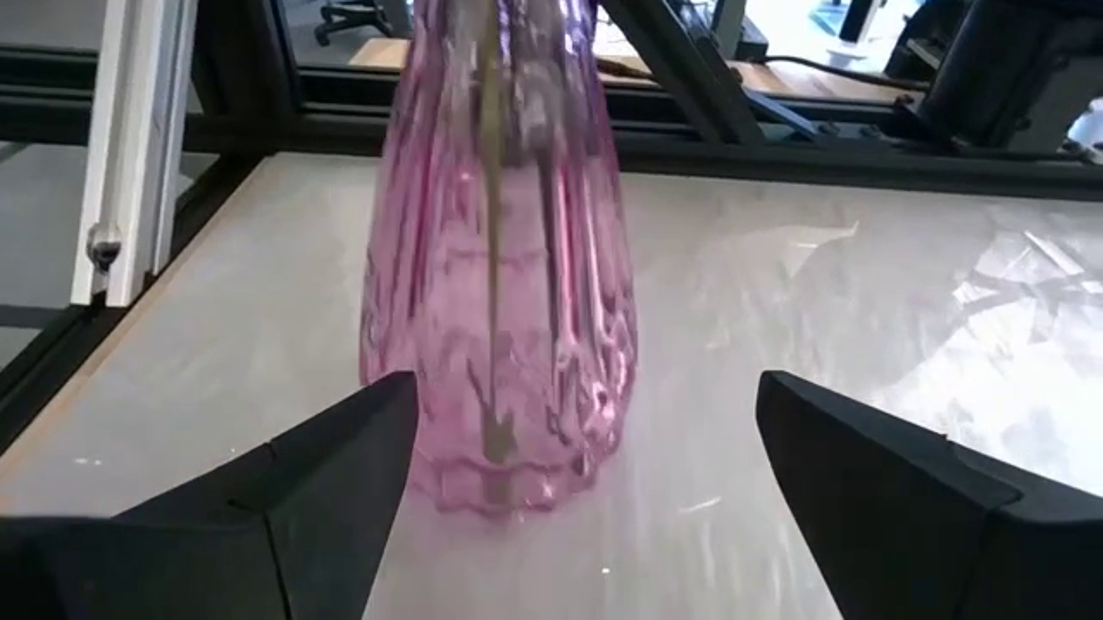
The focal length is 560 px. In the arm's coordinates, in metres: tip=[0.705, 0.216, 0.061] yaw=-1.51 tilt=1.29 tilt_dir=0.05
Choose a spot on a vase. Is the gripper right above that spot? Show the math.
Vase: at (514, 438)
Spot straight below the gripper: (588, 507)
Offset right in the image: about -0.017 m
Offset up in the image: about 0.010 m
Image right, in the arm's axes = (cos(yaw), sin(yaw)) = (cos(-1.51), sin(-1.51)) = (0.061, -0.998)
Image up, in the arm's axes = (-sin(yaw), cos(yaw)) = (0.998, 0.061)
Move = offset right * image right + offset up * image up = -0.017 * (0.061, -0.998) + 0.010 * (0.998, 0.061) = (0.009, 0.018) m
New position = tip + move = (0.705, 0.216) + (0.009, 0.018) = (0.714, 0.234) m
Length of the move = sqrt(0.009^2 + 0.018^2) = 0.02012 m
Lined up (within 0.02 m)? 0.02012 >= 0.02, so no
